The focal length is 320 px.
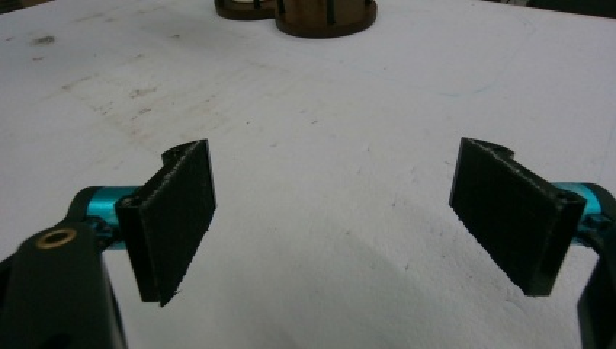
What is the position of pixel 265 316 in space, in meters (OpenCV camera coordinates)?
(-0.016, 0.055, 0.123)

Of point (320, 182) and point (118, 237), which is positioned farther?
point (320, 182)

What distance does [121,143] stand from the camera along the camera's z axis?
20.6 centimetres

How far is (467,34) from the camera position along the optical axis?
288 mm

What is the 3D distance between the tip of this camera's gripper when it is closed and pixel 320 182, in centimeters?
5.8

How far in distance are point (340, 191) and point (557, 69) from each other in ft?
0.667

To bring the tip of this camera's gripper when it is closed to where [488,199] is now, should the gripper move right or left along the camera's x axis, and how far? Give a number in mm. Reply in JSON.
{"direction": "right", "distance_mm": 42}

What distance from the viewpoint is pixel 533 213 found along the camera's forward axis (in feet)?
0.236

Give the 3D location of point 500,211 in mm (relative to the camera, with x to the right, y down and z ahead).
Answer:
(51, 10, 83)

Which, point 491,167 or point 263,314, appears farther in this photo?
point 263,314

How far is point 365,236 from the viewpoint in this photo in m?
0.145

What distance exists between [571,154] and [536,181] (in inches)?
5.28

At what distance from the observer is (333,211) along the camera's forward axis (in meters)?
0.156

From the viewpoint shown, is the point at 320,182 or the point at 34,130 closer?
the point at 320,182

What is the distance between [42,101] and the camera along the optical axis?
0.829ft

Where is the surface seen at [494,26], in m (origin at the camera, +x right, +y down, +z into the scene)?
(0.177, -0.139, 0.296)

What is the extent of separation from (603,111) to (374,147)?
0.487ft

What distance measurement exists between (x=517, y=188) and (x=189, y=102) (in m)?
0.219

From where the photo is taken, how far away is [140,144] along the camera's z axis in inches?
8.01

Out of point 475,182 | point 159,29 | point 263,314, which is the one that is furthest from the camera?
point 159,29

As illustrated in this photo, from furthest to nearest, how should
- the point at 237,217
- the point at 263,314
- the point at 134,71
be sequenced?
1. the point at 134,71
2. the point at 237,217
3. the point at 263,314

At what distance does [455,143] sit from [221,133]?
14.5 centimetres

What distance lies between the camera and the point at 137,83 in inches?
10.36

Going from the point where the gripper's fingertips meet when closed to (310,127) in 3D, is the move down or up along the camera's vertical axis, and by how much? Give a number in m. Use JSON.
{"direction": "up", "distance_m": 0.037}

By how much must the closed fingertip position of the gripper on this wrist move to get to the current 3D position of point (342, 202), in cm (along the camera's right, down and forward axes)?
(0.9, 0.8, 4.7)

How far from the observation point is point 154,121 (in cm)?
22.1

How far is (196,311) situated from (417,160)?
0.437 ft
